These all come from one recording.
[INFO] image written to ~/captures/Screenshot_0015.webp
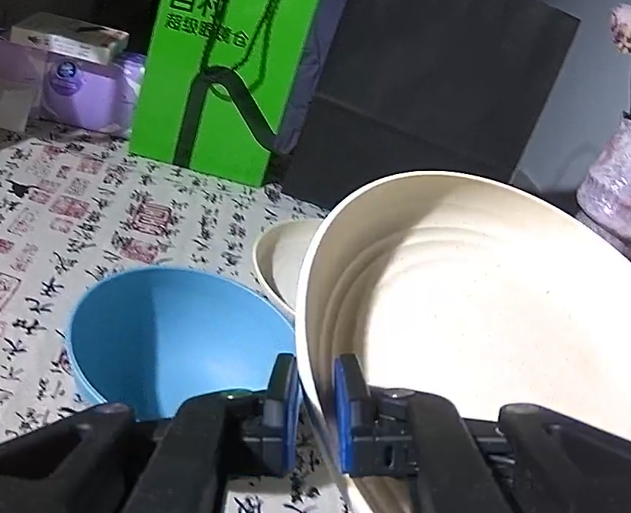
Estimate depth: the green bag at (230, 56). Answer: 61.9 centimetres
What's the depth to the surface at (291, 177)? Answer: 69.9 centimetres
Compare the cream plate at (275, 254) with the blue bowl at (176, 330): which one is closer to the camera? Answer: the blue bowl
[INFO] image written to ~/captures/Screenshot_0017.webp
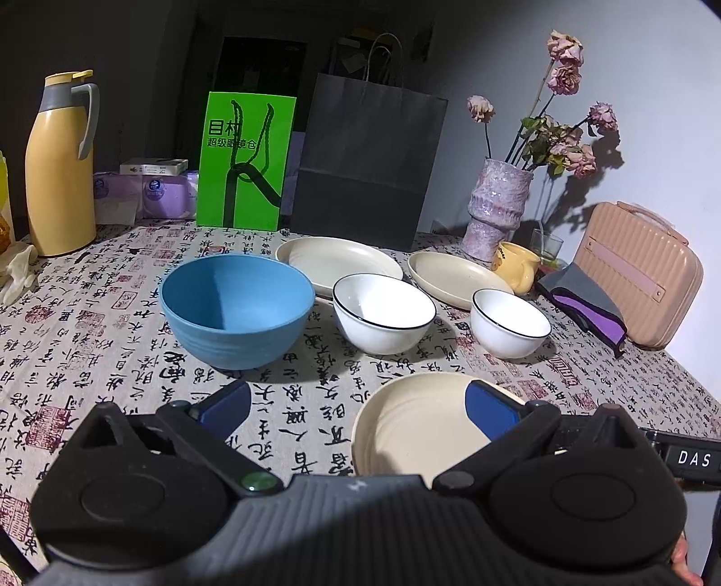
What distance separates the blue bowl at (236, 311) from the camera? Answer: 37.1 centimetres
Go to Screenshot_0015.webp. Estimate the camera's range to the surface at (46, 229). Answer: 49.7 centimetres
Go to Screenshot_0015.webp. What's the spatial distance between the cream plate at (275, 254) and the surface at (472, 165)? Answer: 26.2 centimetres
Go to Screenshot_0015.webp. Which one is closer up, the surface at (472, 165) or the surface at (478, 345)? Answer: the surface at (478, 345)
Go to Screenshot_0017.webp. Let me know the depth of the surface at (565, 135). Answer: 61.2 centimetres
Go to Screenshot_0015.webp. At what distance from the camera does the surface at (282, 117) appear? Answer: 67.3 centimetres
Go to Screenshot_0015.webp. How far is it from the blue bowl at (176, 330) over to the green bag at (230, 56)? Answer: 35.3 centimetres
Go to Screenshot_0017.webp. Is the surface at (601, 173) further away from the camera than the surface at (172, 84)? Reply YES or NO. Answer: NO
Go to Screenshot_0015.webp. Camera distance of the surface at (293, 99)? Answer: 73.5 centimetres
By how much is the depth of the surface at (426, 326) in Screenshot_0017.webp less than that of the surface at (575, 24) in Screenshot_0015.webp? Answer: 21.1 centimetres
